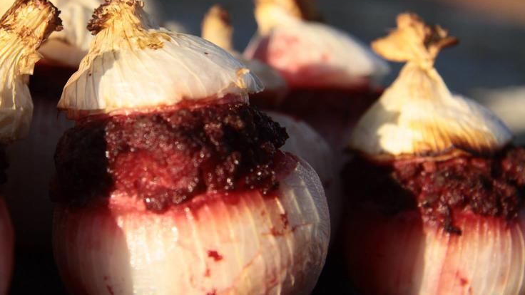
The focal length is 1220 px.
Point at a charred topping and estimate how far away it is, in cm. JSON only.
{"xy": [167, 155], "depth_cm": 28.4}
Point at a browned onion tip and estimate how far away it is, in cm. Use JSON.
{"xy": [413, 41], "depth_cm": 34.2}
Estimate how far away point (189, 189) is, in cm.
28.3
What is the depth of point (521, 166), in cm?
32.5
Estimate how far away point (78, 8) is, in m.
0.332
